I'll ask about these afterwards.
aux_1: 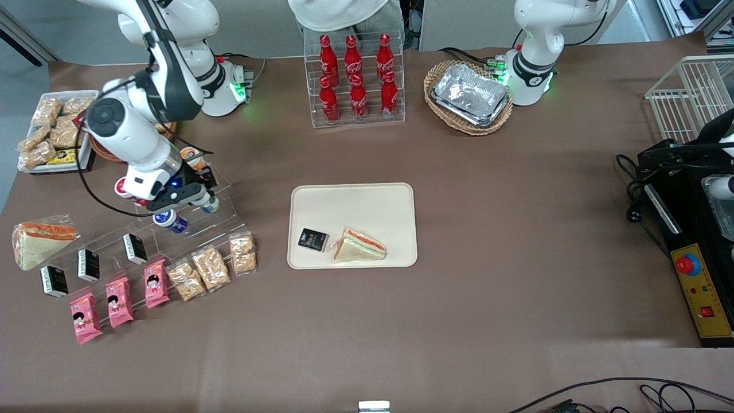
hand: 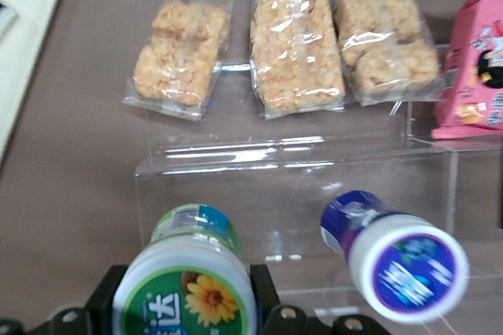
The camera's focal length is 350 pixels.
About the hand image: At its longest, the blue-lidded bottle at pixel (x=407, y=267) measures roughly 0.092 m.
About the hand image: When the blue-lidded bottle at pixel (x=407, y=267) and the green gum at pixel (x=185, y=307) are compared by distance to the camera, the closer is the green gum.
